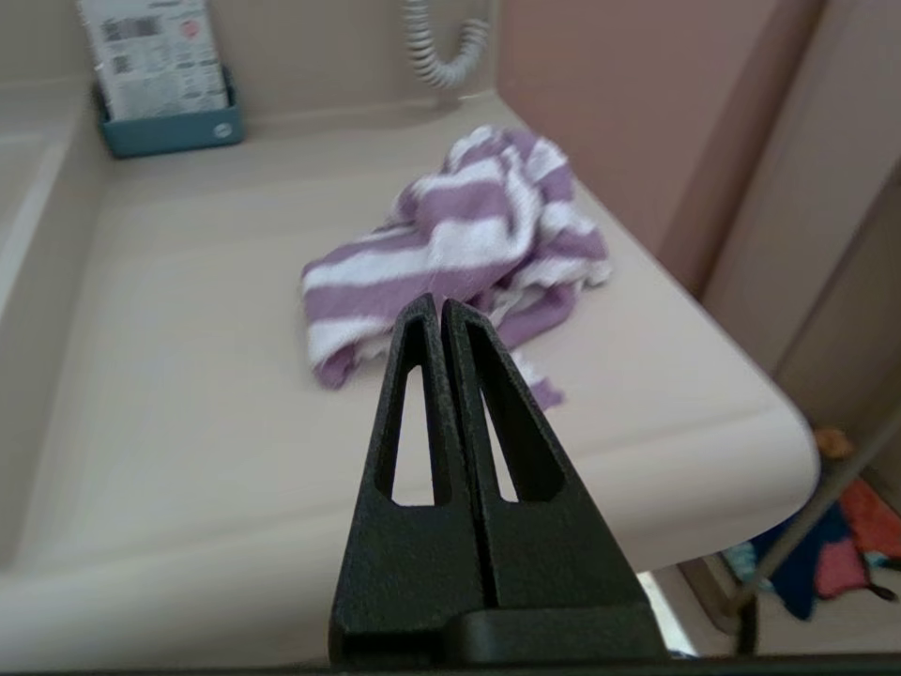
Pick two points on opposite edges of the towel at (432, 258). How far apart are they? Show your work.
Real size ≈ 16.9 cm
Endpoints: (334, 250), (610, 274)
Apparent size = √((610 - 334)² + (274 - 250)²) = 277 px
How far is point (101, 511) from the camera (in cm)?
27.0
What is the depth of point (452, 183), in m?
0.325
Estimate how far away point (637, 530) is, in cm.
28.8
